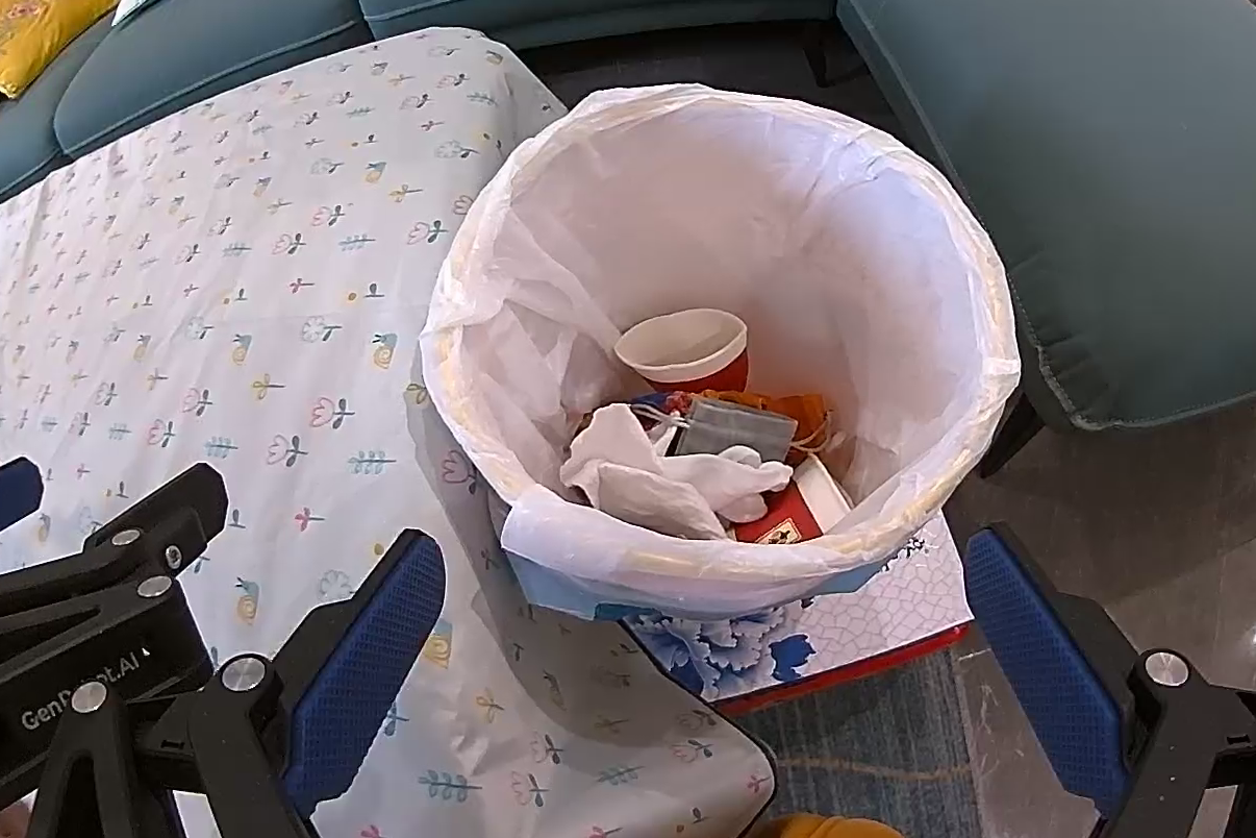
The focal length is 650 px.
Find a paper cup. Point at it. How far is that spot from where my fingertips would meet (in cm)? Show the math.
Where the fingertips would meet: pixel (711, 535), depth ≈ 12.9 cm
Paper cup: pixel (693, 349), depth ≈ 42.3 cm
Ahead = object depth - fingertip depth = 42.3 - 12.9 = 29.4 cm
Right of the fingertips ≈ -0.9 cm
Down from the fingertips ≈ -4.2 cm
Distance = √(ahead² + right² + down²) = √(29.4² + (-0.9)² + (-4.2)²) = 29.7 cm
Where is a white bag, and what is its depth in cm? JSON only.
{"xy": [780, 213], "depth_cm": 37.9}
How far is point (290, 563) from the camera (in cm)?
22.5
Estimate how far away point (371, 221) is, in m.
0.33
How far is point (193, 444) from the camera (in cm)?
25.3
